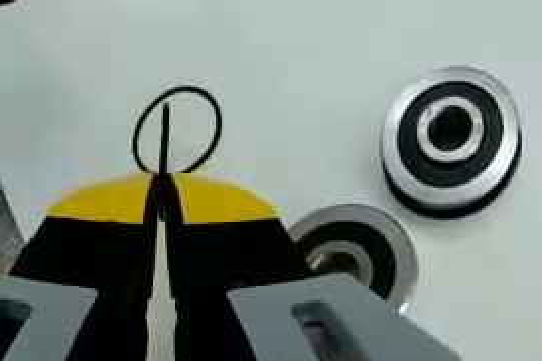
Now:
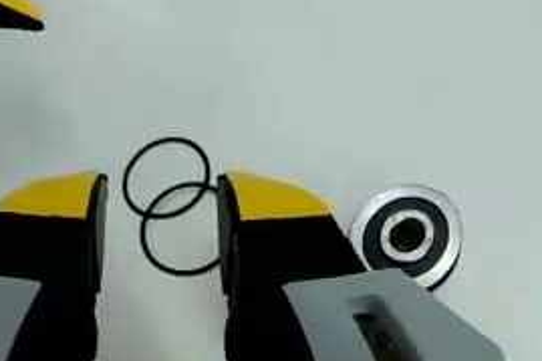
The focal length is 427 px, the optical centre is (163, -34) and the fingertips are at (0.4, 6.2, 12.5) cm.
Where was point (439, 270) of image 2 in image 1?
[498, 168]
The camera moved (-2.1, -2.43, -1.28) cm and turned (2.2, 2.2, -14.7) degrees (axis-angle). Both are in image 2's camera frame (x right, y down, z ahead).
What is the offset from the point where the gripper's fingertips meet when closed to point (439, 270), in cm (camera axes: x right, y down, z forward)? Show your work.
Match in image 1: (498, 168)
Lens distortion: too large to triangulate
Depth by eye ≈ 9.0 cm
Right of the camera ≈ 9.0 cm
Down from the camera ≈ 9.9 cm
From the fingertips = (right, down, depth) − fingertips = (9.0, 9.9, 9.0) − (0.4, 6.2, 12.5) = (8.6, 3.7, -3.5) cm
Would closing now pinch that exact spot? no
